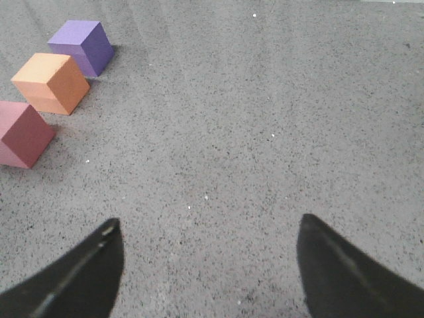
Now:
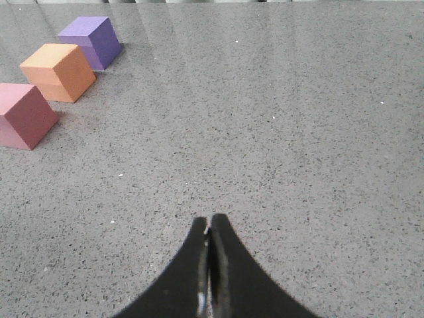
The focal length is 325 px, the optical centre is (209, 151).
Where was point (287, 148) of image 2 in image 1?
[287, 169]
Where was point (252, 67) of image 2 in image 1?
[249, 77]
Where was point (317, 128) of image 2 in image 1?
[316, 149]
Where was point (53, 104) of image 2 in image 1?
[48, 116]
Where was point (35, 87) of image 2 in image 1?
[30, 105]
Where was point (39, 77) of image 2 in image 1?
[33, 91]
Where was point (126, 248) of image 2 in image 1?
[134, 276]
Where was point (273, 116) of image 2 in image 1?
[273, 134]
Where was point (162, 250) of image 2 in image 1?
[169, 279]
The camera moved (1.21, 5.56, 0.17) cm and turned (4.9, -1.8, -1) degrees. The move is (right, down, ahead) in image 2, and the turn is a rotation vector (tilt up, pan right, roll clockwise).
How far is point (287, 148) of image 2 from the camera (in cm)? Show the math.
Same point in image 1: (287, 169)
Lens distortion: small
With the camera's turn undone = (287, 169) rotated by (-4.9, 1.8, 1) degrees = (298, 199)
Shift in y = 199 - 148 = 51 px
Pixels from centre = 199 - 151 = 48 px
Depth = (focal length * move down - pixels from centre * move ahead) / shift = (325 * 5.56 - 48 * 0.17) / 51 = (1807 - 8.16) / 51 = 1798.84 / 51 = 35.3 cm
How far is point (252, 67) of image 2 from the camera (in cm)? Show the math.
Same point in image 1: (249, 77)
Lens distortion: small
With the camera's turn undone = (249, 77) rotated by (-4.9, 1.8, 1) degrees = (260, 106)
Shift in y = 106 - 67 = 39 px
Pixels from centre = 106 - 151 = -45 px
Depth = (focal length * move down - pixels from centre * move ahead) / shift = (325 * 5.56 - (-45) * 0.17) / 39 = (1807 - (-7.65)) / 39 = 1814.65 / 39 = 46.5 cm
